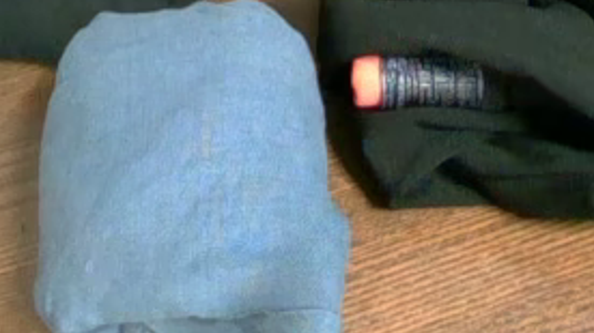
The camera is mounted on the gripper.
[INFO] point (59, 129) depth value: 217 millimetres
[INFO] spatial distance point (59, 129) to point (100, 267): 52 millimetres
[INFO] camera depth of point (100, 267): 191 millimetres
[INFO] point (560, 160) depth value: 243 millimetres
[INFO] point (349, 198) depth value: 265 millimetres
